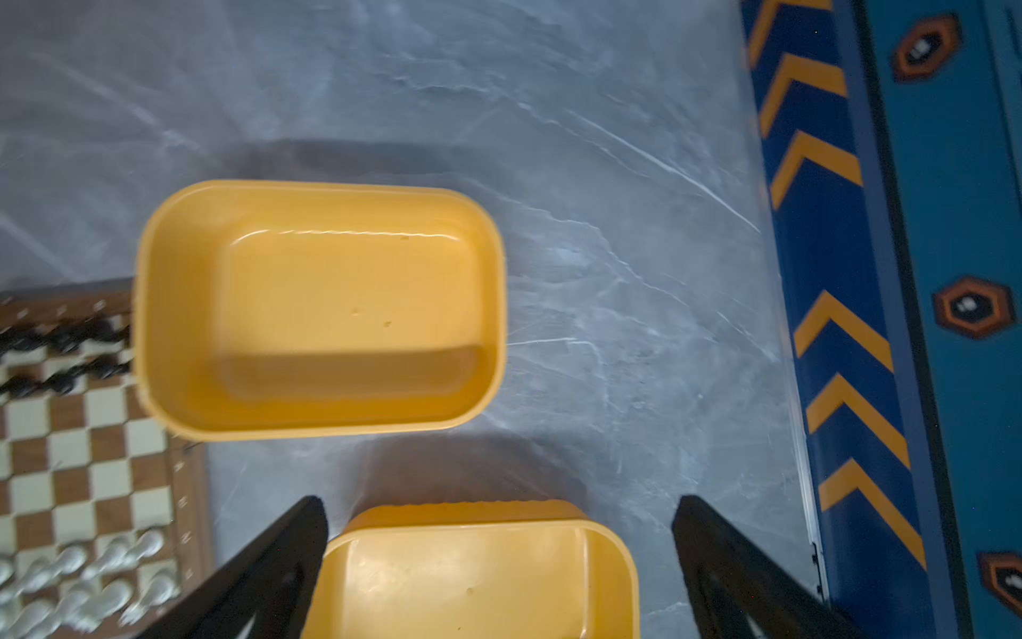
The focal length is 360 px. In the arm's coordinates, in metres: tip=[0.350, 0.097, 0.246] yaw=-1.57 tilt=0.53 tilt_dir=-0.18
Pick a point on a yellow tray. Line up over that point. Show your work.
Yellow tray: at (321, 300)
Spot straight below the gripper: (468, 388)
Gap right in the image ≈ -0.125 m
Gap up in the image ≈ 0.070 m
Image right, in the arm's axes = (cos(yaw), sin(yaw)) = (cos(-1.57), sin(-1.57)) = (0.001, -1.000)
Image up, in the arm's axes = (-sin(yaw), cos(yaw)) = (1.000, 0.001)
Move = gap right × image right + gap up × image up = -0.125 × (0.001, -1.000) + 0.070 × (1.000, 0.001) = (0.070, 0.125) m
Target = tip + move = (0.350, 0.097) + (0.070, 0.125) = (0.420, 0.222) m
Distance to move = √(0.070² + 0.125²) = 0.143 m
Lined up to begin with (within 0.02 m)? 0.143 ≥ 0.02, so no
